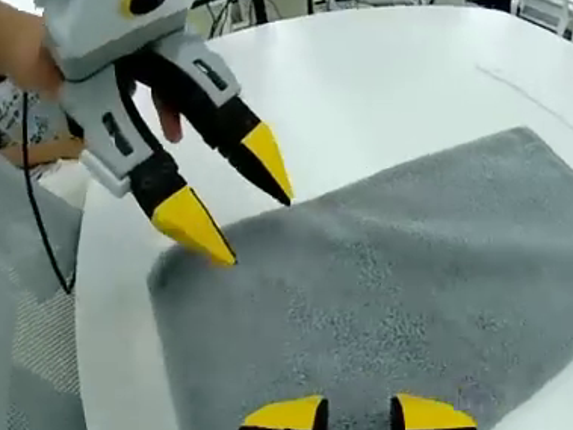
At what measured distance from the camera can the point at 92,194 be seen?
33.0 centimetres

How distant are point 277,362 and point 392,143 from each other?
0.215m

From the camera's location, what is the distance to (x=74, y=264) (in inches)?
10.46

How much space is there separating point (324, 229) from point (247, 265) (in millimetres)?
60

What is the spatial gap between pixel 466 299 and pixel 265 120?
272mm

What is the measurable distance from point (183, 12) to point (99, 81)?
0.189 feet

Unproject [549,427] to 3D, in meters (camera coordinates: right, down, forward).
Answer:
(0.140, 0.116, 0.100)

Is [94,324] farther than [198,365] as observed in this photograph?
Yes

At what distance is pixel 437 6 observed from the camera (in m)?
0.742

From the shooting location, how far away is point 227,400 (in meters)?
0.157

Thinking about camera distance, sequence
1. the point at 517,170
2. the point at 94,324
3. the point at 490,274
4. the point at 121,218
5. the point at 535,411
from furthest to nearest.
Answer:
the point at 121,218 > the point at 517,170 > the point at 94,324 > the point at 490,274 > the point at 535,411

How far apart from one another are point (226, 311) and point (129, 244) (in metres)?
0.125

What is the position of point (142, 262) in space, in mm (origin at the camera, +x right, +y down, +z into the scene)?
(-119, 35, 242)

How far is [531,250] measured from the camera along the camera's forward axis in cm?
17.7

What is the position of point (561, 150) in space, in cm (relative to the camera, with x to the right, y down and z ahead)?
(28.7, -8.2, 24.5)

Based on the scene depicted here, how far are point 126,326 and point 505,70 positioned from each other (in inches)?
23.21

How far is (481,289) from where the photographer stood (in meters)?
0.169

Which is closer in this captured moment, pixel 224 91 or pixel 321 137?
pixel 224 91

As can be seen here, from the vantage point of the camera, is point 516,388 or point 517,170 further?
point 517,170

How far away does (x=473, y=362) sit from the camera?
140 mm

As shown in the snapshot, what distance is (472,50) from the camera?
452mm

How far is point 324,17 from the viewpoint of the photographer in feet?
2.197

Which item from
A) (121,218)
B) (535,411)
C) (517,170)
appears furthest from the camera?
(121,218)
